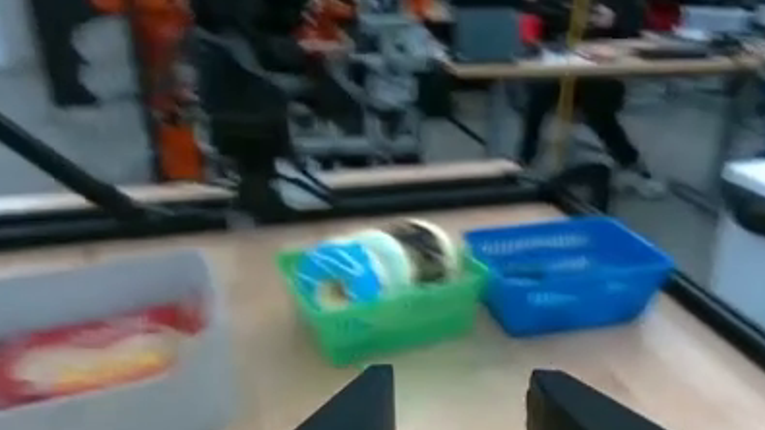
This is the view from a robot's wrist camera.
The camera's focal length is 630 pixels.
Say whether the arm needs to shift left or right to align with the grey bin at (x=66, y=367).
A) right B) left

B

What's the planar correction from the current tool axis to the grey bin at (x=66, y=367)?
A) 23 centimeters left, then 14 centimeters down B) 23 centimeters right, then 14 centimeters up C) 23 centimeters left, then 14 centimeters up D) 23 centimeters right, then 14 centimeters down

A

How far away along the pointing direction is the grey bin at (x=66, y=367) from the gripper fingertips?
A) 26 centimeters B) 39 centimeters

A

